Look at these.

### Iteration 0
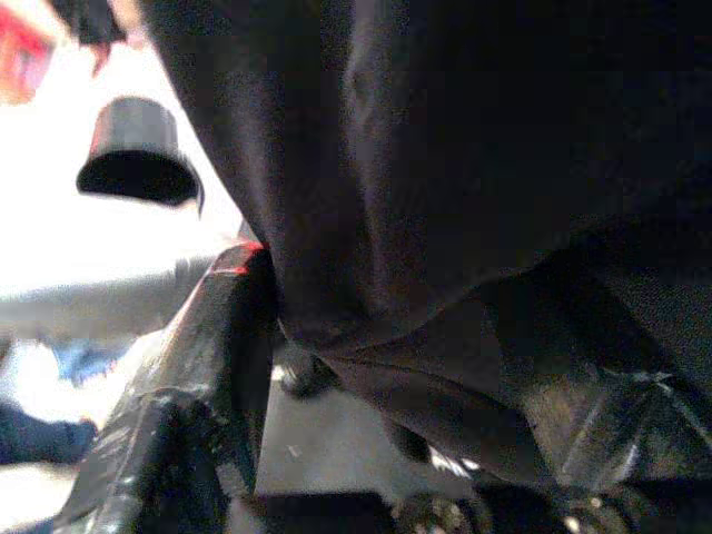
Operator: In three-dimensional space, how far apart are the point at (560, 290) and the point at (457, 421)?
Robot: about 0.065 metres
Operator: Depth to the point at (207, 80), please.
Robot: about 0.066 metres
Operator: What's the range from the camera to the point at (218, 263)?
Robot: about 0.081 metres
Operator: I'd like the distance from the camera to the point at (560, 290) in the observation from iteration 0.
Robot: about 0.074 metres
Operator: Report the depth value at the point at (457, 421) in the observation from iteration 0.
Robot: about 0.126 metres

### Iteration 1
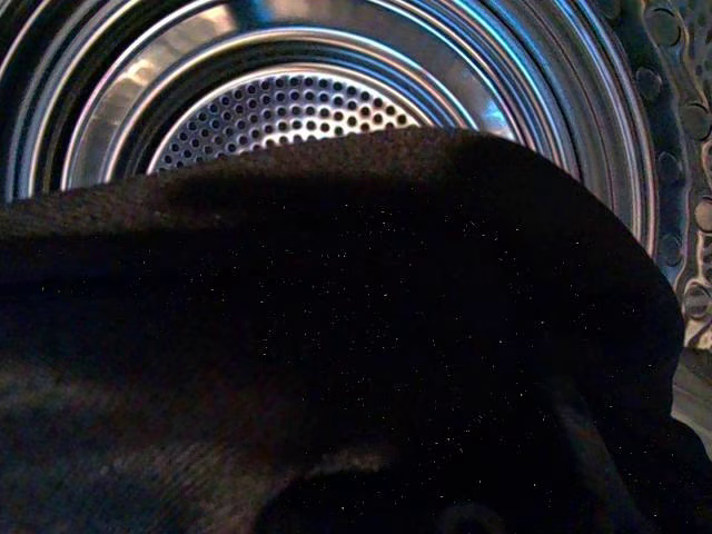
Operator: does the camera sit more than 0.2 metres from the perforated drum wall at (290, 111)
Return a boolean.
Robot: true
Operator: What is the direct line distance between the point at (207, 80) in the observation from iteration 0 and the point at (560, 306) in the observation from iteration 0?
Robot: about 0.065 metres
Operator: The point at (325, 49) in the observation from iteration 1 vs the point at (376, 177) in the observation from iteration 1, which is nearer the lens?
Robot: the point at (376, 177) in the observation from iteration 1
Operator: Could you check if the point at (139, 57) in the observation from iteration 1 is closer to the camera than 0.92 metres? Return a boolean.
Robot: true
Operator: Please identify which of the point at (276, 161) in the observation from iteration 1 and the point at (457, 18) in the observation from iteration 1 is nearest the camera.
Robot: the point at (276, 161) in the observation from iteration 1
